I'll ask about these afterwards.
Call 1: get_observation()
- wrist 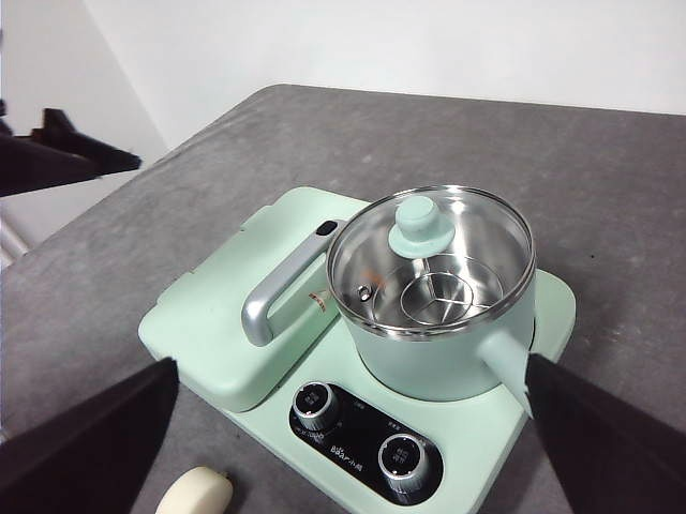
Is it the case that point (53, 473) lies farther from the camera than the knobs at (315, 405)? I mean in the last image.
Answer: No
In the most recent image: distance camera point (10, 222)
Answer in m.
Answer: About 1.285 m
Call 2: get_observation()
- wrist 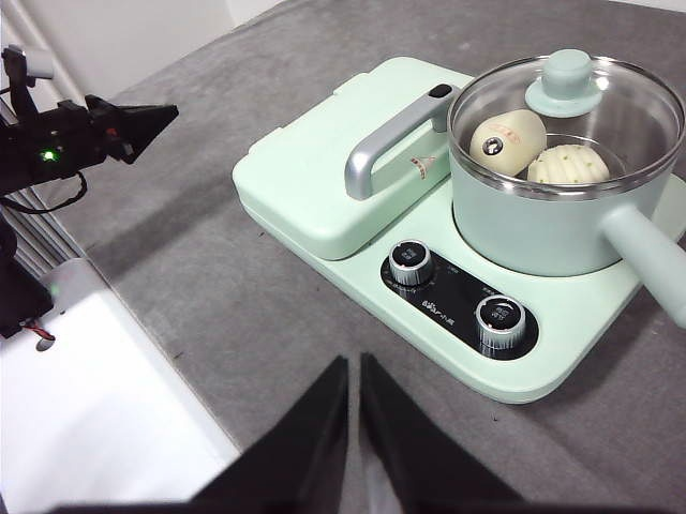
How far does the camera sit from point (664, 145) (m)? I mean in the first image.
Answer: About 0.596 m
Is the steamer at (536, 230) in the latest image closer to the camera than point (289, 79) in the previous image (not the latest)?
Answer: Yes
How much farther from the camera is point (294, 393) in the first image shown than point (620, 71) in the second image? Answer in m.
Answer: 0.055 m
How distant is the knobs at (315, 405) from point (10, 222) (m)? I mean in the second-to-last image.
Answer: About 1.282 m
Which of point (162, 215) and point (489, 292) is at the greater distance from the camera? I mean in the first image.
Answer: Point (162, 215)
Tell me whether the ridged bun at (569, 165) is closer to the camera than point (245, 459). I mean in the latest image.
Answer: No
